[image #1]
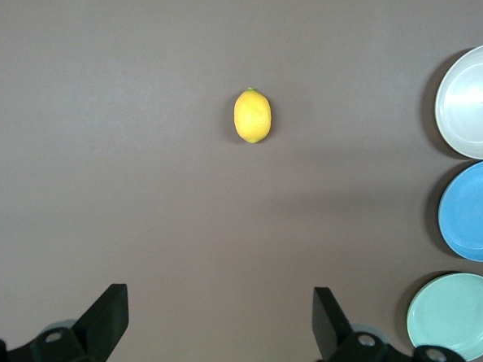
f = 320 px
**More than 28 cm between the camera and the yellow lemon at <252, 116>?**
Yep

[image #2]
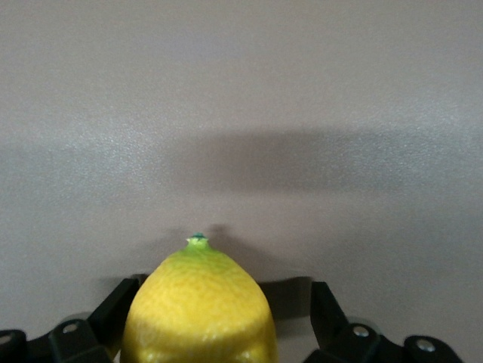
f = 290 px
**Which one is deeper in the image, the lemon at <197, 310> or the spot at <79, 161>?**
The spot at <79, 161>

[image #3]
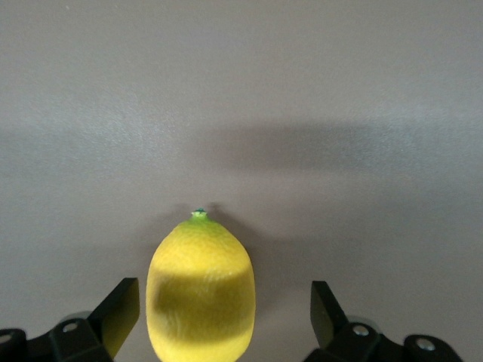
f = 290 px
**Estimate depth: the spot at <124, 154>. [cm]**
18.7 cm

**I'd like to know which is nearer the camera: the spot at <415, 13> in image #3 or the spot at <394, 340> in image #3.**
The spot at <415, 13> in image #3

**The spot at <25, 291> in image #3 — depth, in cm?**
19.8 cm

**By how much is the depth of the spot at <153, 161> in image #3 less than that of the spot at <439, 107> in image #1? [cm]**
36.7 cm

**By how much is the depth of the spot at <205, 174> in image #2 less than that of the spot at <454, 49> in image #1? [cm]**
41.1 cm

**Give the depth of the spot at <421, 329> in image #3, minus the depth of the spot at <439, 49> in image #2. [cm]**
7.3 cm

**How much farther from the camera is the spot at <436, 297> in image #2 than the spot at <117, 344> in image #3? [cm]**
2.5 cm

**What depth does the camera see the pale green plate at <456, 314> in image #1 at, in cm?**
63.5 cm

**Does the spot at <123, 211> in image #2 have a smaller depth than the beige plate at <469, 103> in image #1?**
Yep

